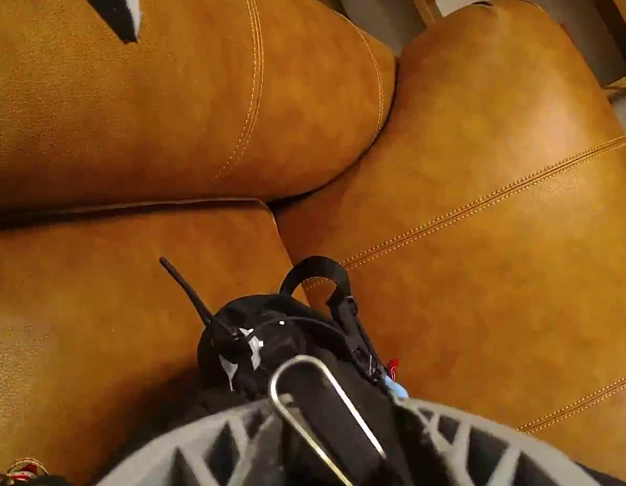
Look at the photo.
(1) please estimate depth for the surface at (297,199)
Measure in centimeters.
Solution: 69.5 cm
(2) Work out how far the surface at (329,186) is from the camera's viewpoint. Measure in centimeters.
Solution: 68.3 cm
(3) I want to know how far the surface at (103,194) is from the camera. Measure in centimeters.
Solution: 38.7 cm
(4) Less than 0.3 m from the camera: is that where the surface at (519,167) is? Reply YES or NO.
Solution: NO
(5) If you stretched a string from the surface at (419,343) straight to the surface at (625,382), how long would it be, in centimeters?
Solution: 27.1 cm
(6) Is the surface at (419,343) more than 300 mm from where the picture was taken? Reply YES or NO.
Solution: YES
